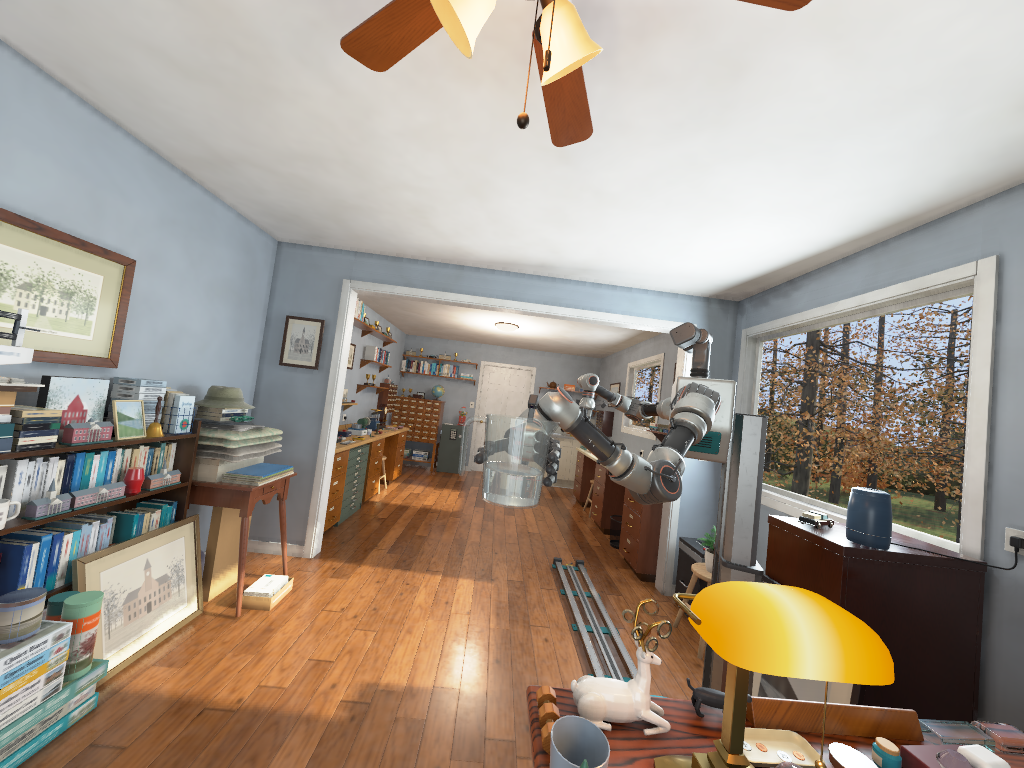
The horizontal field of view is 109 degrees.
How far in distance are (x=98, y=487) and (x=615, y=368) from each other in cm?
586.0

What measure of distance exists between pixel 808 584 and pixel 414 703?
1737mm

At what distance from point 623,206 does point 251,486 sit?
8.415 ft

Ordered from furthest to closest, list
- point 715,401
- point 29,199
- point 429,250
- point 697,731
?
point 429,250 → point 29,199 → point 715,401 → point 697,731

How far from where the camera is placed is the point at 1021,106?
3.643 ft

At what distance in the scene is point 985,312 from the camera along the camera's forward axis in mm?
1463

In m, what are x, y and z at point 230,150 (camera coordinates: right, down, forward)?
(-1.383, -1.148, 1.815)

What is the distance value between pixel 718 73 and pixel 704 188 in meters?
0.605

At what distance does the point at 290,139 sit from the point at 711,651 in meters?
2.667

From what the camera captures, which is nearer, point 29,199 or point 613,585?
point 29,199

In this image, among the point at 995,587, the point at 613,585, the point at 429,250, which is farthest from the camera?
the point at 613,585

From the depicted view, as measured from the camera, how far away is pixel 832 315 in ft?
7.118

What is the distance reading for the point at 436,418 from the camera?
6.596 m

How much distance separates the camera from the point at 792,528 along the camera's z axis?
157.8 cm

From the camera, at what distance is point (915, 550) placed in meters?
1.406

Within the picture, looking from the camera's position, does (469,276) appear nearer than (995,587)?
No

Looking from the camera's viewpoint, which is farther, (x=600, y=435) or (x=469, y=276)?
(x=469, y=276)

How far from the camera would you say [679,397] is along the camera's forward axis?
1.148 metres

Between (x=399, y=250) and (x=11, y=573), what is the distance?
248.0cm

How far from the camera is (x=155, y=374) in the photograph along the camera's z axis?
2056mm

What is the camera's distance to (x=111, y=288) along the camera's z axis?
175.3cm

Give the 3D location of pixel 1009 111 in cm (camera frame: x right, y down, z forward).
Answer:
(152.3, -83.4, 113.1)

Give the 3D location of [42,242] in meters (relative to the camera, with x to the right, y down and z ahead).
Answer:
(-1.879, -0.566, 1.478)
